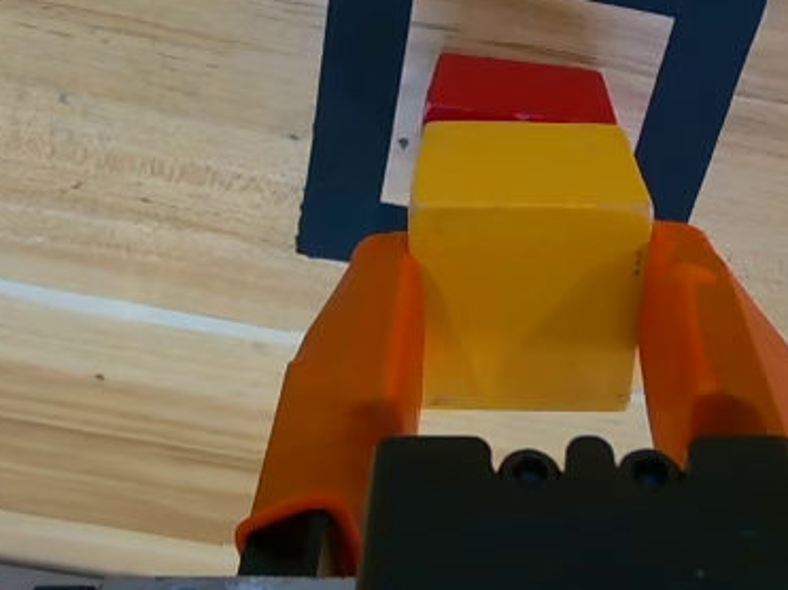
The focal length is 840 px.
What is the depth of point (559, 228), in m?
0.13
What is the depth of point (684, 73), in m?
0.20
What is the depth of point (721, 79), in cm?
20.6
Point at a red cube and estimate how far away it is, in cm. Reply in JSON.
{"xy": [521, 88], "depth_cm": 18.6}
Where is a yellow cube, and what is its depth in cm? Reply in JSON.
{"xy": [527, 238], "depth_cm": 13.3}
